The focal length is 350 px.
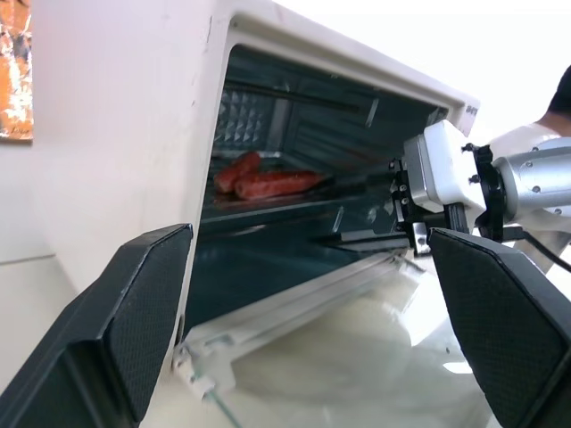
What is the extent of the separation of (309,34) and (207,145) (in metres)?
0.067

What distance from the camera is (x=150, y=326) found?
7.3 cm

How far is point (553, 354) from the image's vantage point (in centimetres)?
5.9

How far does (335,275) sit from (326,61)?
0.176 metres

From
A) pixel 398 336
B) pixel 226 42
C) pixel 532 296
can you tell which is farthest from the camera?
pixel 398 336

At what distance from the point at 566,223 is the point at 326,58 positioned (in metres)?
0.182

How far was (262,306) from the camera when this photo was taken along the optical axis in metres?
0.236

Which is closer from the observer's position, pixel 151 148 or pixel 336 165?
pixel 151 148

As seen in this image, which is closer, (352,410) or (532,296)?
(532,296)

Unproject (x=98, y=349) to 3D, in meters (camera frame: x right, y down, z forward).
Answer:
(-0.031, 0.022, 0.057)

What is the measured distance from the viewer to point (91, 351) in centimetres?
5.7

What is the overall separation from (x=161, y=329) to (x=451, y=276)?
73 millimetres

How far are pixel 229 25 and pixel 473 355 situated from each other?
134 millimetres

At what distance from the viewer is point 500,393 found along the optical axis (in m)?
0.071

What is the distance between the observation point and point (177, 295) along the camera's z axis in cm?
9.3

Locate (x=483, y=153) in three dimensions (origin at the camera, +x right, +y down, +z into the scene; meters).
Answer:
(0.128, -0.040, 0.226)

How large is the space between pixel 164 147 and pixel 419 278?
0.316 meters

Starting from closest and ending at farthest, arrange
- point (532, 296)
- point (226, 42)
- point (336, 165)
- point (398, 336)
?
point (532, 296)
point (226, 42)
point (398, 336)
point (336, 165)

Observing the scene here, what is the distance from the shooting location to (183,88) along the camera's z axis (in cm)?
14.0

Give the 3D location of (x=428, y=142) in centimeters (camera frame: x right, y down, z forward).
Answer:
(8.9, -4.6, 21.9)

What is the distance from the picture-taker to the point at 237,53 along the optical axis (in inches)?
5.69

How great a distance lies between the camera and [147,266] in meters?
0.073
